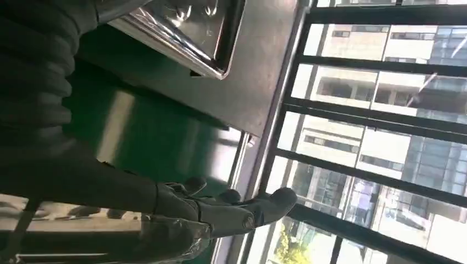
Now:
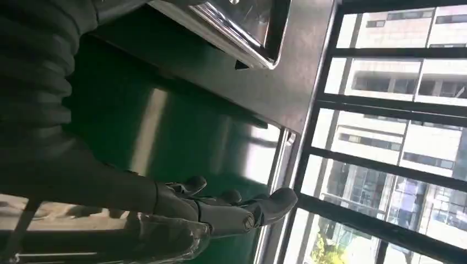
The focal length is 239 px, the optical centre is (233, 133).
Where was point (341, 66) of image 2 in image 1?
[307, 72]
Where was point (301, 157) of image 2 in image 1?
[267, 158]
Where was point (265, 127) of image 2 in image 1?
[227, 130]
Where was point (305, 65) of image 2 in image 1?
[264, 72]
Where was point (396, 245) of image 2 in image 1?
[353, 241]
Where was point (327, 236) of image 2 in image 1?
[292, 234]
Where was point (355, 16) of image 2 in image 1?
[322, 26]
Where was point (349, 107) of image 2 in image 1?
[314, 112]
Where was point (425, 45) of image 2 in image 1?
[382, 58]
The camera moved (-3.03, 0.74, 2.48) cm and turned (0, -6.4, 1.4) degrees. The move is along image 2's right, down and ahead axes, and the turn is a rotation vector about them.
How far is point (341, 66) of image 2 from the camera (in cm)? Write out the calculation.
Match in image 1: (307, 72)
Lens distortion: small
With the camera's turn undone = (307, 72) rotated by (0, 6.4, -1.4) degrees = (336, 67)
Shift in x = 336 - 341 = -5 px, too small to triangulate
Depth ≈ 238.6 cm
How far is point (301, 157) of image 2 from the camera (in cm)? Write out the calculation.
Match in image 1: (267, 158)
Lens distortion: small
With the camera's turn undone = (267, 158) rotated by (0, 6.4, -1.4) degrees = (295, 157)
Shift in x = 295 - 301 = -6 px, too small to triangulate
Depth ≈ 246.2 cm
